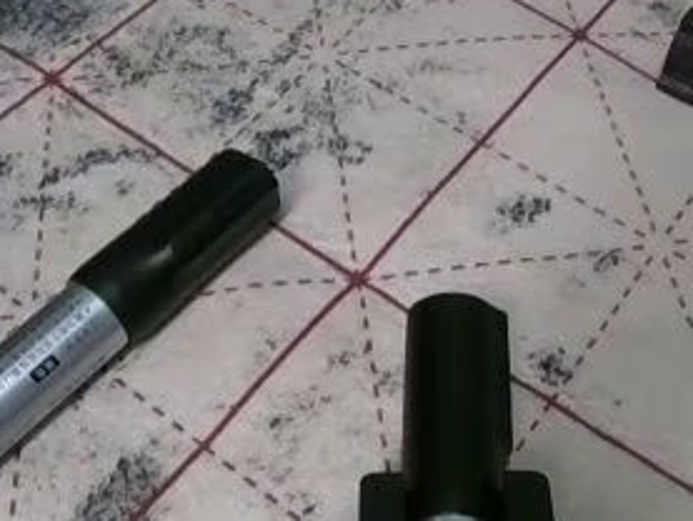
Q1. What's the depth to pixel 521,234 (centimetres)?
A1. 22.7 cm

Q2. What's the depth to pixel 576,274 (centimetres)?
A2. 22.1 cm

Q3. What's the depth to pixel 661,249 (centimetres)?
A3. 22.4 cm

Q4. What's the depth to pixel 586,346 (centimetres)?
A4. 21.1 cm

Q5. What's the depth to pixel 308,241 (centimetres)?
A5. 22.7 cm

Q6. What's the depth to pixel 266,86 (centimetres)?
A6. 25.4 cm

